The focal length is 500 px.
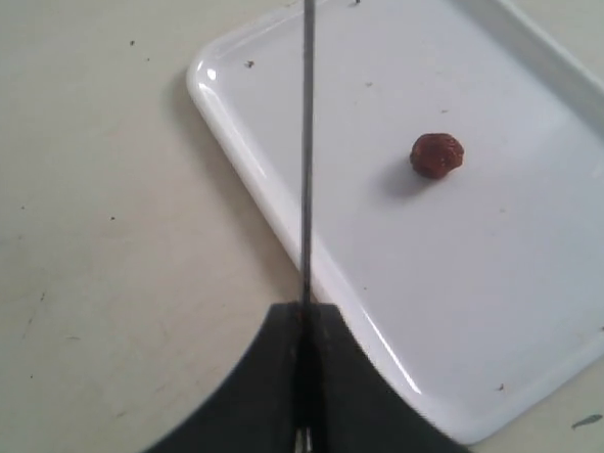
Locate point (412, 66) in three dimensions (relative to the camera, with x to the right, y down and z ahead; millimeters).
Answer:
(67, -97, 302)

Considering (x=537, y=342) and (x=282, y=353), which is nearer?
(x=282, y=353)

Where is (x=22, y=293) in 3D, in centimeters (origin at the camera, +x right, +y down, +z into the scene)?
(-14.5, 3.5, 26.6)

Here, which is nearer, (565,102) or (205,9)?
(565,102)

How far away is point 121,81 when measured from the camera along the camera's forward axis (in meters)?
0.320

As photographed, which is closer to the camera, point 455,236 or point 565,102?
point 455,236

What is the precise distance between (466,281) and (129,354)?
168 mm

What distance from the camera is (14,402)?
0.244 m

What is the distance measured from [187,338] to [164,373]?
0.019 meters

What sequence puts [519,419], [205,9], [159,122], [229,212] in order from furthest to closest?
[205,9]
[159,122]
[229,212]
[519,419]

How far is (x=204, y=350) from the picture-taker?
24.6cm

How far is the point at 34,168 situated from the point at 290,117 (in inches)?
6.07

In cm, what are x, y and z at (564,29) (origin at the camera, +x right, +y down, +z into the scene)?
(16.0, -12.0, 30.5)

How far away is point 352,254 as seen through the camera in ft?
0.845

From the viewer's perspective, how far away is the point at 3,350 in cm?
25.5

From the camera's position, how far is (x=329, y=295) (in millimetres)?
243

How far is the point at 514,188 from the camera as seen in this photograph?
26.4 centimetres

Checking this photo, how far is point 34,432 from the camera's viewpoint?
0.781ft

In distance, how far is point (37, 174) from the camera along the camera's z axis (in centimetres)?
29.7

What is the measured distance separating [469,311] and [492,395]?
3.7 centimetres

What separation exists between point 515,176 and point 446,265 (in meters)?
0.064

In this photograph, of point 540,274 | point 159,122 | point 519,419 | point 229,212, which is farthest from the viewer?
point 159,122

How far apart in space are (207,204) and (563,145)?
0.196 meters
